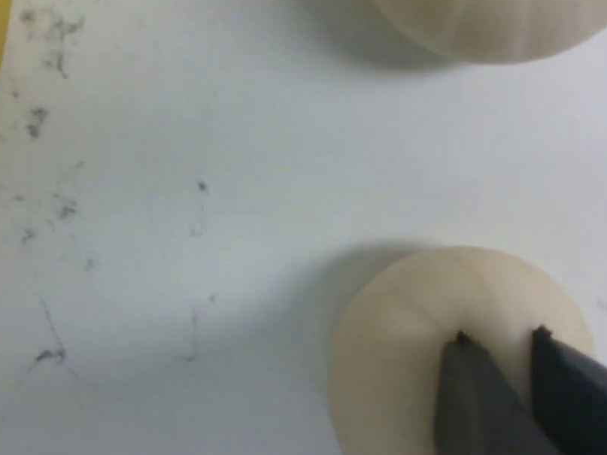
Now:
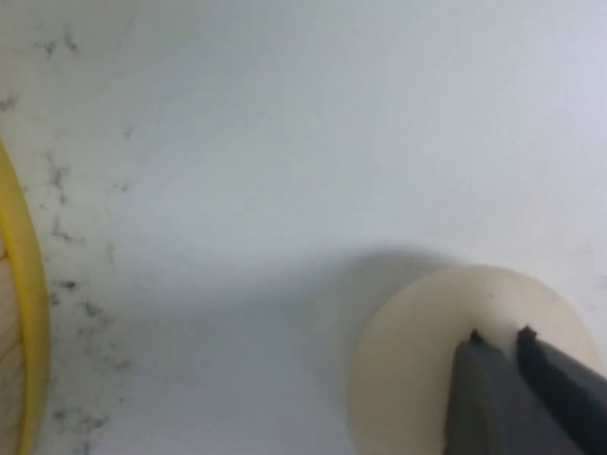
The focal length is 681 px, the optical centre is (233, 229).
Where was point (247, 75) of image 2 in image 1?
out of view
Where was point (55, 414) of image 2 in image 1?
[24, 7]
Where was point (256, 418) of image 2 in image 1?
[252, 6]
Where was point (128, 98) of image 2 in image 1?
out of view
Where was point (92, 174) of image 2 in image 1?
out of view
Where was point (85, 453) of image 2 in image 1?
[59, 58]
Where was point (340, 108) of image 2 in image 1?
out of view
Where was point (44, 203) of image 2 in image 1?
out of view
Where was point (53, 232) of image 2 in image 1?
out of view
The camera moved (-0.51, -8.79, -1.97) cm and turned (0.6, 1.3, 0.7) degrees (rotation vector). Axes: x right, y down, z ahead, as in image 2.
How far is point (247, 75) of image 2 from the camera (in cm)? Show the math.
Match in image 1: out of view, so can't triangulate
Estimated depth ≈ 14.2 cm
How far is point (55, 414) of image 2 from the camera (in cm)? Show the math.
Match in image 1: (24, 7)
Lens distortion: small
Corrected for the turn = (24, 7) rotated by (-0.6, -1.3, -0.7) degrees = (5, 16)
Disparity in y = 16 - 414 = -398 px
Pixels from centre = 16 - 229 = -213 px
Depth = (focal length · move down - pixels from centre · move ahead) / disparity = (681 · (-8.79) - (-213) · (-1.97)) / (-398) = (-5985.99 - 419.61) / (-398) = -6405.6 / (-398) = 16.1 cm
